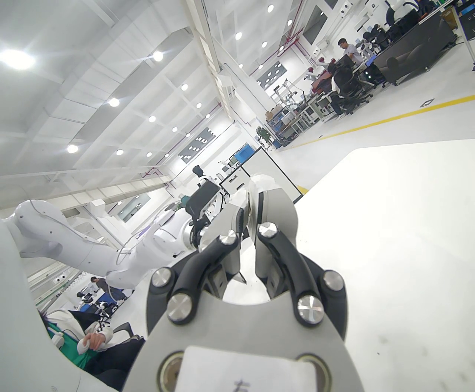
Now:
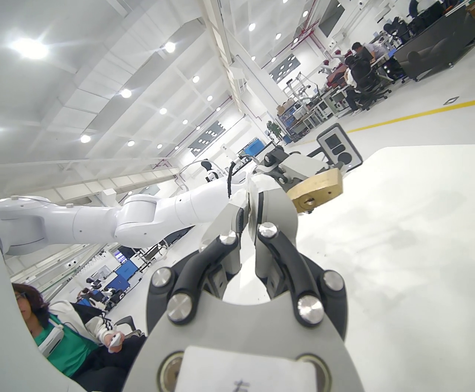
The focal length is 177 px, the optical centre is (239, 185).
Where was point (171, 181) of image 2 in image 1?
[161, 189]
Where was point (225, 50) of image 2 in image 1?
[213, 59]
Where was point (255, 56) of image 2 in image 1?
[243, 64]
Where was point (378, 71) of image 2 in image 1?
[360, 77]
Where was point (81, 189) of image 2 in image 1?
[69, 200]
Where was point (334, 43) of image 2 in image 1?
[318, 50]
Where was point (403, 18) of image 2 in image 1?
[382, 26]
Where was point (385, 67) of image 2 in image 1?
[366, 72]
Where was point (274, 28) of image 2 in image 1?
[260, 36]
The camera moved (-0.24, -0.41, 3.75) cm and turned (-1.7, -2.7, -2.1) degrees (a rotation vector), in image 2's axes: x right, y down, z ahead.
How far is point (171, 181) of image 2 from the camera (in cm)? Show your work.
Same point in image 1: (161, 189)
Lens distortion: small
Without the rotation = (161, 189) rotated by (1.7, 2.7, 2.1) degrees = (171, 181)
Parallax in x = 171 - 171 = 0 px, too small to triangulate
Estimated depth: about 614.8 cm
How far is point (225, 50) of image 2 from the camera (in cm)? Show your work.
Same point in image 1: (213, 59)
Lens distortion: small
Without the rotation = (213, 59) rotated by (1.7, 2.7, 2.1) degrees = (226, 51)
Parallax in x = 226 - 225 = 1 px, too small to triangulate
Estimated depth: about 402.4 cm
